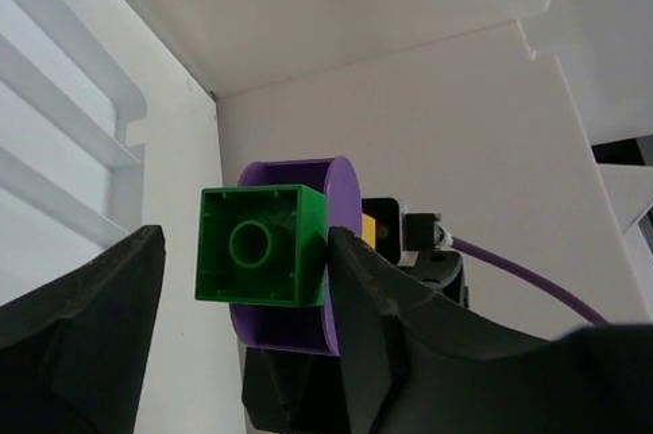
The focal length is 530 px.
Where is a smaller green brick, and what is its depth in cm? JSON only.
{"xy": [262, 239], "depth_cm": 14.6}
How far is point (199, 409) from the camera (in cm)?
59.9
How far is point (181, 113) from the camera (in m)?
0.739
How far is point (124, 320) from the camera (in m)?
0.101
